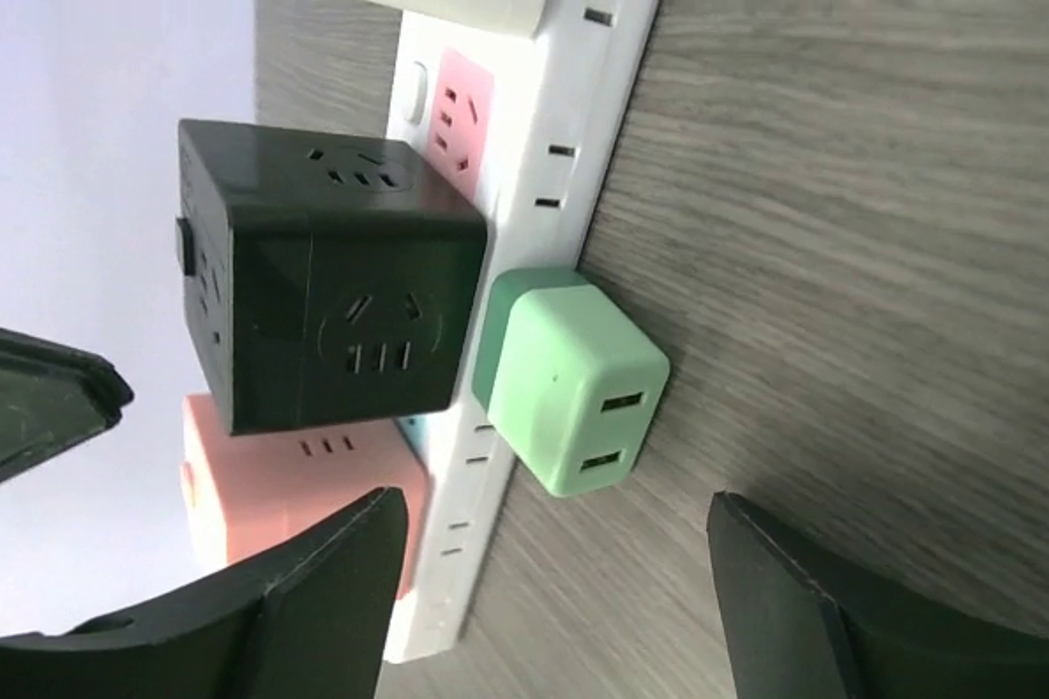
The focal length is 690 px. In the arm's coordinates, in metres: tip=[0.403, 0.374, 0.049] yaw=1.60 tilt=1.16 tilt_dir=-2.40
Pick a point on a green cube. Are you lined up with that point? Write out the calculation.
Green cube: pixel (567, 380)
Spot straight below the gripper: (669, 490)
Error right in the image ≈ -0.002 m
Error up in the image ≈ 0.027 m
Image right, in the arm's axes = (cos(yaw), sin(yaw)) = (cos(1.60), sin(1.60)) = (-0.029, 1.000)
Image up, in the arm's axes = (-sin(yaw), cos(yaw)) = (-1.000, -0.029)
Move = error right * image right + error up * image up = -0.002 * (-0.029, 1.000) + 0.027 * (-1.000, -0.029) = (-0.027, -0.003) m
New position = tip + move = (0.403, 0.374) + (-0.027, -0.003) = (0.376, 0.371) m
Length of the move = sqrt((-0.027)^2 + (-0.003)^2) = 0.027 m
Lined up (within 0.02 m)? 0.027 >= 0.02, so no
